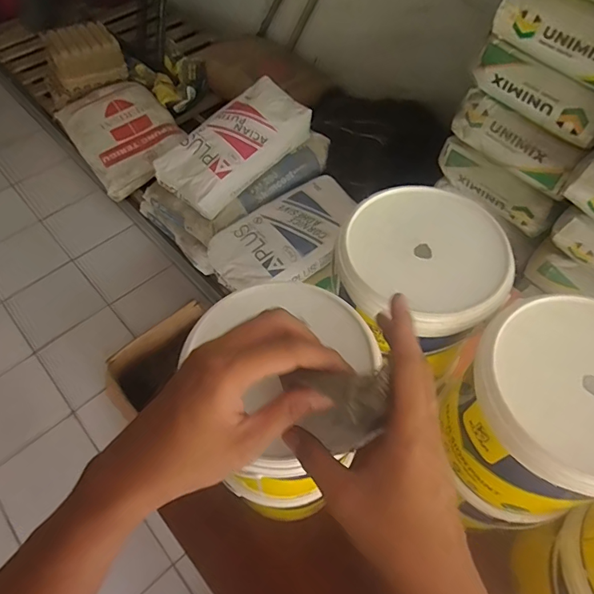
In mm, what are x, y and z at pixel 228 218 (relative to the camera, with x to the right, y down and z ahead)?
(-227, -261, 1506)

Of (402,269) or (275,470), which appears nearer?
(275,470)

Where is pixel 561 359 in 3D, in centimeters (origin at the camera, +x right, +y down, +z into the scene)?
(24.6, 5.8, 42.1)

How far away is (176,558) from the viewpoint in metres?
1.248

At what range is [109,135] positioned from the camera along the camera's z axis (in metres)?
1.950

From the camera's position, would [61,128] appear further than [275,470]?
Yes

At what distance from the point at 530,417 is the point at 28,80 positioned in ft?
9.173

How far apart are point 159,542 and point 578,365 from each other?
1224mm

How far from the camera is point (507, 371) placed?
412mm

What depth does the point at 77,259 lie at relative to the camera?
1.778 m

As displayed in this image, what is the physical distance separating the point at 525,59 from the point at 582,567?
0.948 meters

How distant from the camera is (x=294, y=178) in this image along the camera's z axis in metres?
1.584

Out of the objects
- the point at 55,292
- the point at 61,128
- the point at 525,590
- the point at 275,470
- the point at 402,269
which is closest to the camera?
the point at 275,470

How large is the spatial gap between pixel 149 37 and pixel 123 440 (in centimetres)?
255.6

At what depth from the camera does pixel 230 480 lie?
0.536m

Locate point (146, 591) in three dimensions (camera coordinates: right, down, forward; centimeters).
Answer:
(-40.1, 78.5, 120.6)

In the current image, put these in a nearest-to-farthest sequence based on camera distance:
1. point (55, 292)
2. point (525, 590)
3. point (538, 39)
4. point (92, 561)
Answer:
1. point (92, 561)
2. point (525, 590)
3. point (538, 39)
4. point (55, 292)

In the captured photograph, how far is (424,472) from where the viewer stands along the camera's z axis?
0.260 meters

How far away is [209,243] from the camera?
143.4 centimetres

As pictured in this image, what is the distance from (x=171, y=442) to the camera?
0.824 ft

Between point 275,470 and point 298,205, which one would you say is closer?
point 275,470

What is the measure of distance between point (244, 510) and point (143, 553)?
68.8 cm

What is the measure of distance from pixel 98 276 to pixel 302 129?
3.159ft
